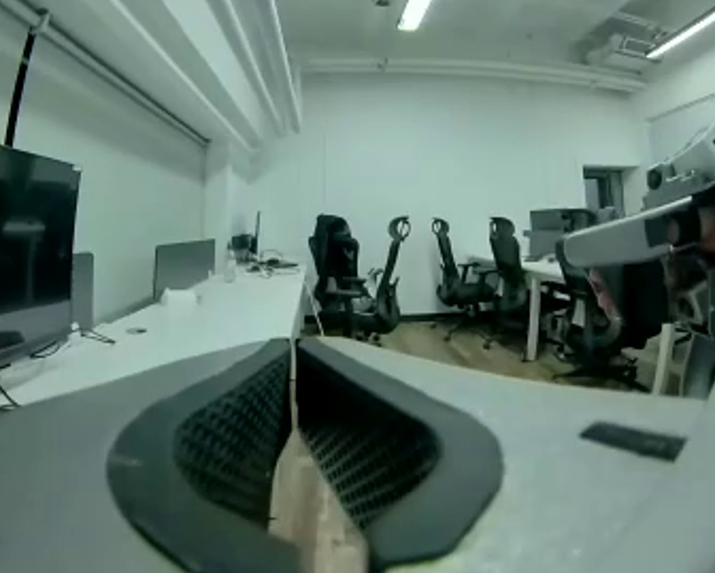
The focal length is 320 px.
- Check which of the surface at (x=339, y=28) and the surface at (x=141, y=47) is farther from the camera.
- For the surface at (x=339, y=28) versus the surface at (x=141, y=47), the deeper object is the surface at (x=339, y=28).
- Find the depth of the surface at (x=435, y=5). Give it in feet.
- The camera is separated from the surface at (x=435, y=5) by 8.2 ft.
- State how much farther from the camera the surface at (x=507, y=154) is than the surface at (x=469, y=60). Give it in feet.
- The camera's distance to the surface at (x=507, y=154) is greater than its distance to the surface at (x=469, y=60) by 1.8 ft.
- How far back from the lens is the surface at (x=473, y=256) (feet)?
- The estimated depth of the surface at (x=473, y=256) from the camera is 11.5 ft.
- How much distance separates the camera from the surface at (x=296, y=150) (feet)?
- The scene depth at the surface at (x=296, y=150) is 10.3 ft.
- Work out how far the surface at (x=339, y=28) is from the surface at (x=473, y=256). Give it in feet.
- The distance separating the surface at (x=339, y=28) and the surface at (x=473, y=256) is roughly 9.5 ft.
- How far is the surface at (x=469, y=60) to the surface at (x=435, y=5) (feet)?
- The straight-line distance between the surface at (x=469, y=60) and the surface at (x=435, y=5) is 2.4 ft.
